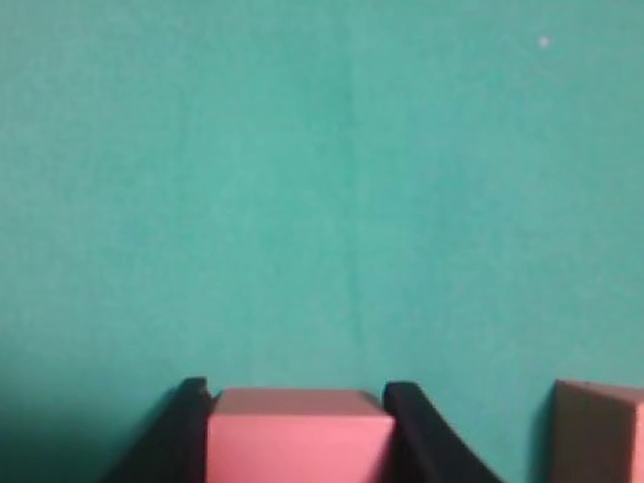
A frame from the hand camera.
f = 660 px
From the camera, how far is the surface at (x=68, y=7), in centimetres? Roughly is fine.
That's 13 cm.
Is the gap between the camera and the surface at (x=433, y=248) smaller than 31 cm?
Yep.
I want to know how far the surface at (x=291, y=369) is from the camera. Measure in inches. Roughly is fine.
5 in or so.
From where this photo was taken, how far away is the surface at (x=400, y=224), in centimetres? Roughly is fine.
Approximately 14 cm.
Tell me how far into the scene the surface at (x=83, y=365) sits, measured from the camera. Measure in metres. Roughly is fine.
I'd estimate 0.13 m.
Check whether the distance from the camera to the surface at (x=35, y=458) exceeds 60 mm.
Yep.
